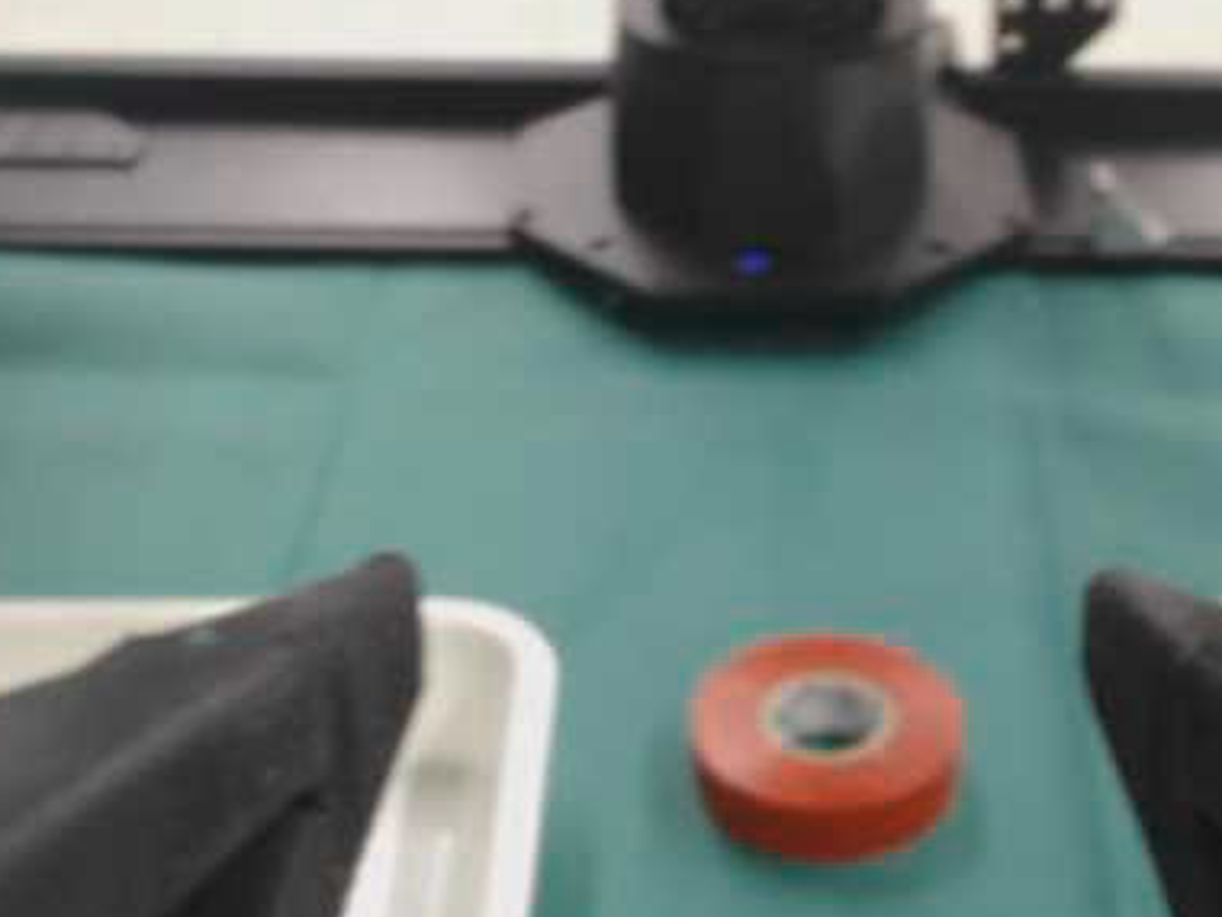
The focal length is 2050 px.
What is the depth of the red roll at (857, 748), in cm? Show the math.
Physical size ≈ 7.2 cm
Endpoints: (693, 748), (959, 748)
Size in the image = 959 - 693 = 266 px
Distance from the camera = focal length × physical size / size in the image = 2050 × 7.2 / 266 = 55.5 cm
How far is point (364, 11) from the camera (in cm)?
332.6
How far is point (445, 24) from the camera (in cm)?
329.2
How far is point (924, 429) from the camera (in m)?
0.72
